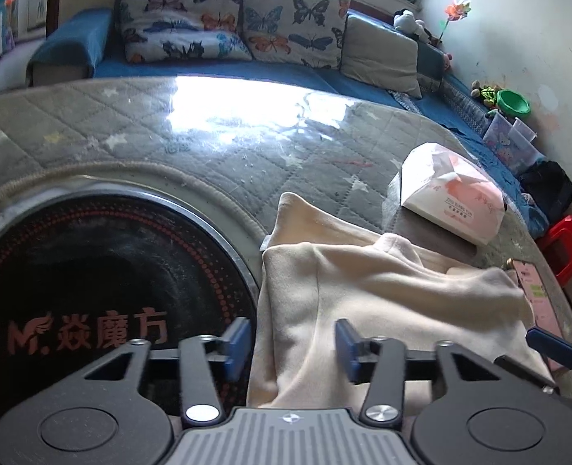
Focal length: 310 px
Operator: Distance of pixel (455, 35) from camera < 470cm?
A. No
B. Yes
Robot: B.
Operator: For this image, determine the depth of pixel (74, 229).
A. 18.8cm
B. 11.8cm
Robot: A.
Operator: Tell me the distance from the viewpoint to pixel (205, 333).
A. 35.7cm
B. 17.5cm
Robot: B.
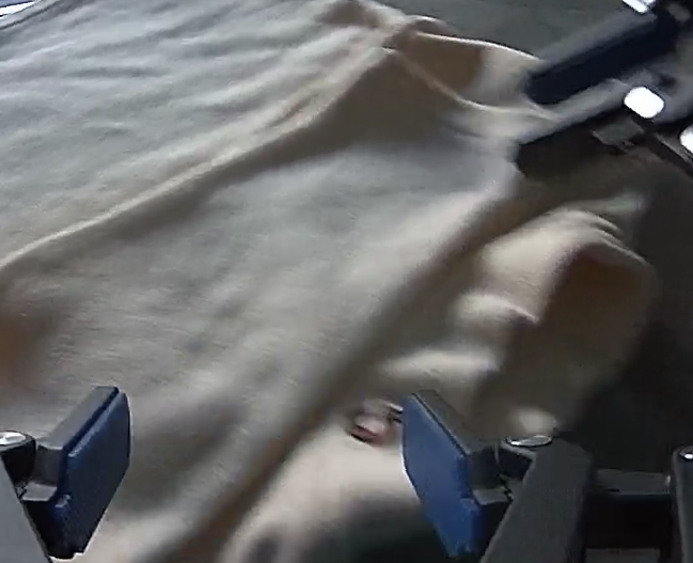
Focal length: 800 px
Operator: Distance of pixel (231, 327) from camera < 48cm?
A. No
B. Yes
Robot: B.
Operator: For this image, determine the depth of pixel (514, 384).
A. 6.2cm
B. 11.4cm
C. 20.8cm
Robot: C.
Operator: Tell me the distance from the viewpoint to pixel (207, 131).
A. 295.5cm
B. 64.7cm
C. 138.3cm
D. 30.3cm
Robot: D.
